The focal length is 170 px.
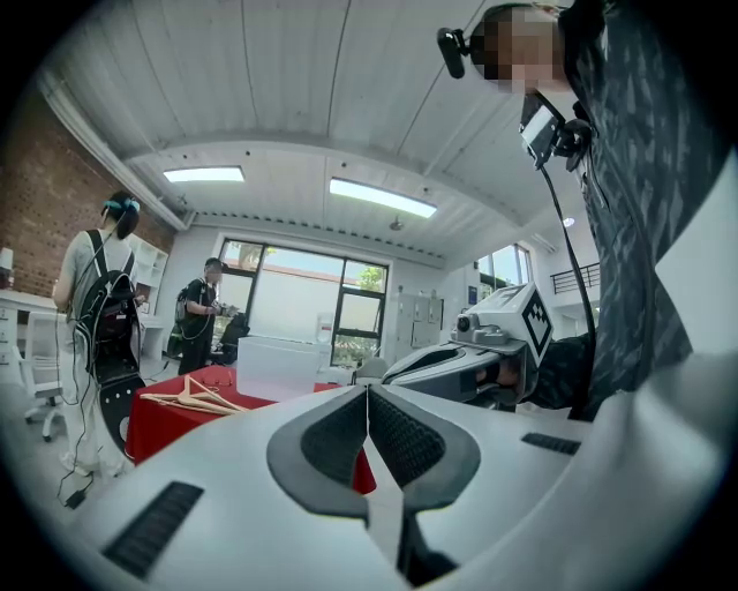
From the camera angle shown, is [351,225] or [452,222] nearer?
[452,222]

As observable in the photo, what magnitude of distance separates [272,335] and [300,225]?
2.318 metres

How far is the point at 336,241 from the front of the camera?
3433 mm

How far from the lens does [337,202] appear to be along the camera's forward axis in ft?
8.403

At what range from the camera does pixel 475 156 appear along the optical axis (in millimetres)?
1424

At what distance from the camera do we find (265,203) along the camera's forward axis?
2594mm

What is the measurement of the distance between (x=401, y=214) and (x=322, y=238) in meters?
1.655

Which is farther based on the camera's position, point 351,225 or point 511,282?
point 511,282

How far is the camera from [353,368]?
3183 millimetres

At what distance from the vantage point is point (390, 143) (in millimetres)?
1499

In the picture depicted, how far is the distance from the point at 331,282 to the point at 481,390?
3.722 m

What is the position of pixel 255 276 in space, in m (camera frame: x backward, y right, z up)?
(-3.262, -2.436, 0.408)

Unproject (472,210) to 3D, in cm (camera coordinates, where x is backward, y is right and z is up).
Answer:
(-229.1, 154.0, 130.3)

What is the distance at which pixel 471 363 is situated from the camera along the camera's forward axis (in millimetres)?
140

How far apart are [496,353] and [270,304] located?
12.671 feet

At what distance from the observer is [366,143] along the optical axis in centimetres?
152.6

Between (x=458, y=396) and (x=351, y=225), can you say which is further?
(x=351, y=225)

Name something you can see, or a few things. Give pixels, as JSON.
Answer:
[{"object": "hangers", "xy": [196, 396]}]
